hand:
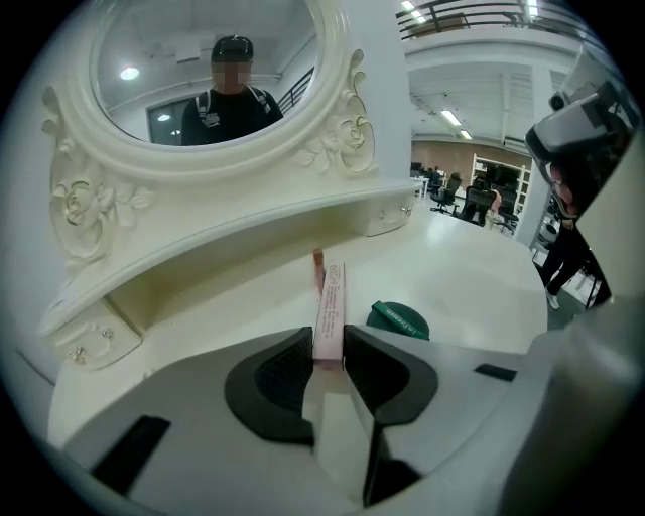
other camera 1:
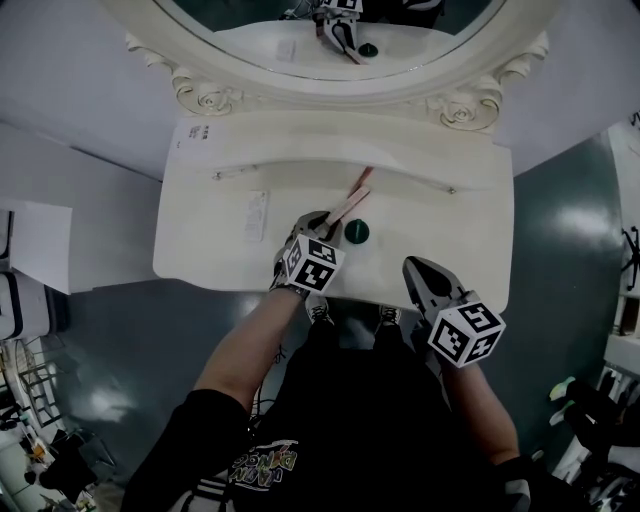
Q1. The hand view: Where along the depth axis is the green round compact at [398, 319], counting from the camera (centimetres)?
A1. ~12.0 cm

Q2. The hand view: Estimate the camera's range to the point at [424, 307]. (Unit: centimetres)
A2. ~14.2 cm

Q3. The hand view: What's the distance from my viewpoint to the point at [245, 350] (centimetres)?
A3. ~7.1 cm

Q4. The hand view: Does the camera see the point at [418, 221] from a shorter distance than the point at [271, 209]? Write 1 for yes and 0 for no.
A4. 0

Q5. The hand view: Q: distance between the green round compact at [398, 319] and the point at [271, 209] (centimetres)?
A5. ~16.7 cm

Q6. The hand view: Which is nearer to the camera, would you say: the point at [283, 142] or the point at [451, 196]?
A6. the point at [283, 142]

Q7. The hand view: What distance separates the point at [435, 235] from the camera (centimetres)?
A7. ~27.8 cm

